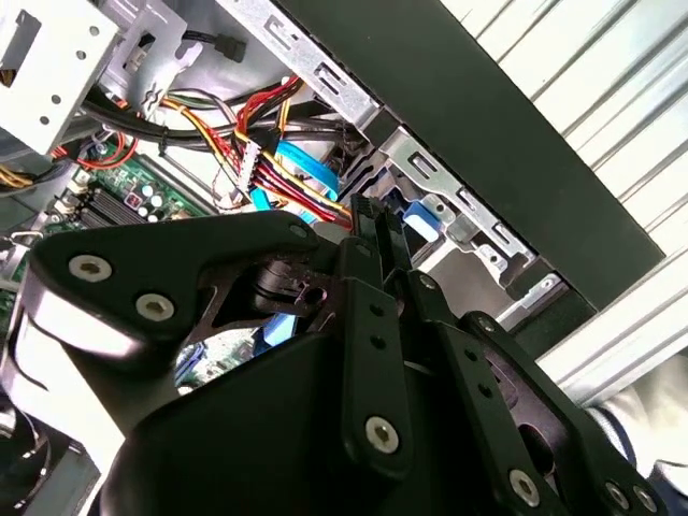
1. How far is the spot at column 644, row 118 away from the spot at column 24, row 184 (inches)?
17.9 inches
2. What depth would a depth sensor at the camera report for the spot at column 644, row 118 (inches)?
12.7 inches
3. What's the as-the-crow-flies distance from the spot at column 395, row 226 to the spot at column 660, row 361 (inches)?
16.3 inches
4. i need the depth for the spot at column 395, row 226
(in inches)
6.0 inches
